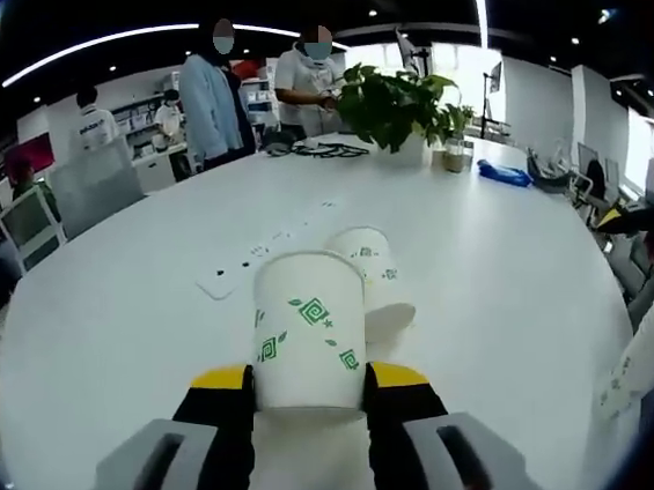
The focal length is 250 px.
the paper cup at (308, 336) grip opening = 51mm
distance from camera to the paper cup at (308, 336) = 98mm
